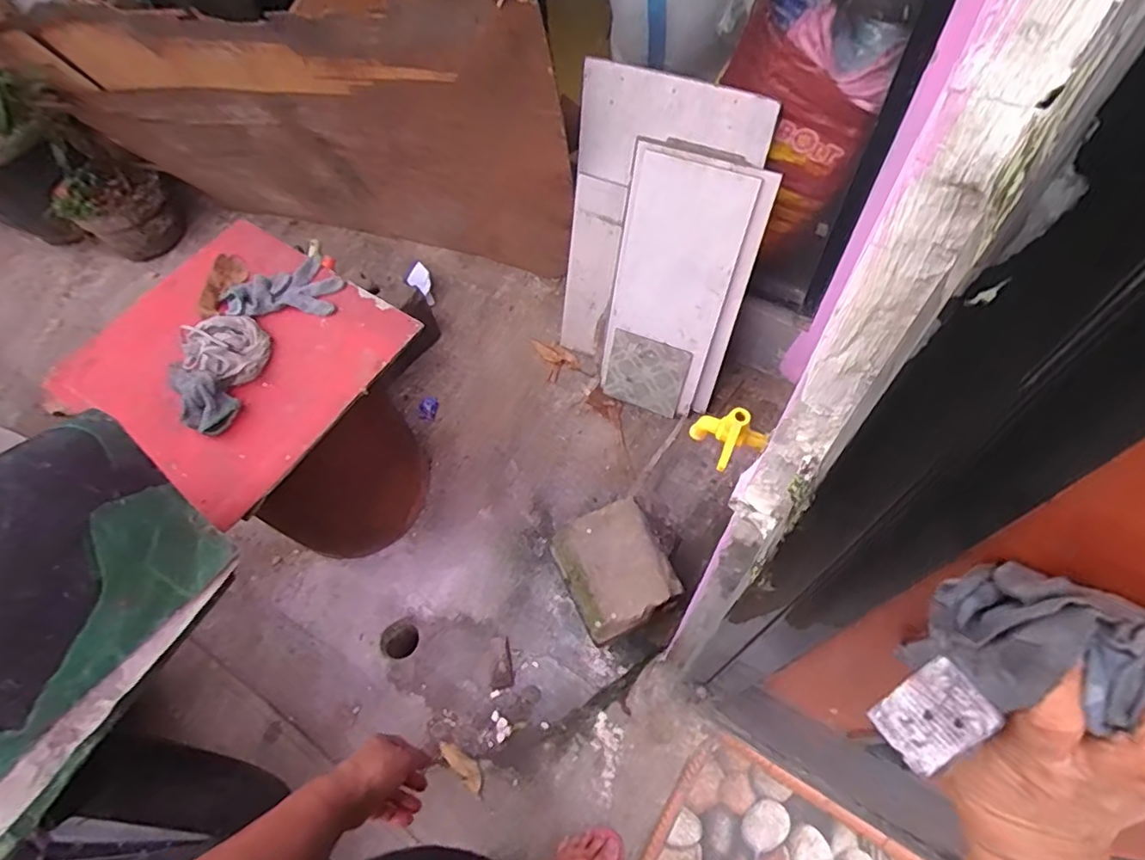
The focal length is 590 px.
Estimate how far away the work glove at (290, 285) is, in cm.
95.1
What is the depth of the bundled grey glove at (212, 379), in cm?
86.4
